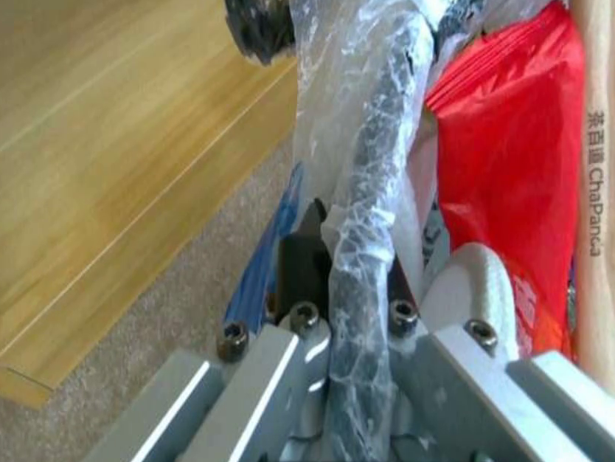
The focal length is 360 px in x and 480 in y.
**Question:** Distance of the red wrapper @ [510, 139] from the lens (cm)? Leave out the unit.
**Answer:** 15.8

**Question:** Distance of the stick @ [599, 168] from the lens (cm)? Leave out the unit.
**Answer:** 14.8

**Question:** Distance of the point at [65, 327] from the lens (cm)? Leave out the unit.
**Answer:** 28.1

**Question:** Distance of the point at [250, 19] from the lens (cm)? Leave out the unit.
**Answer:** 21.9

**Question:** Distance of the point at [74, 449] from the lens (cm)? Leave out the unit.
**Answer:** 30.1

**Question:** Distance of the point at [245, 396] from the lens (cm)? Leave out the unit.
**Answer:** 7.4

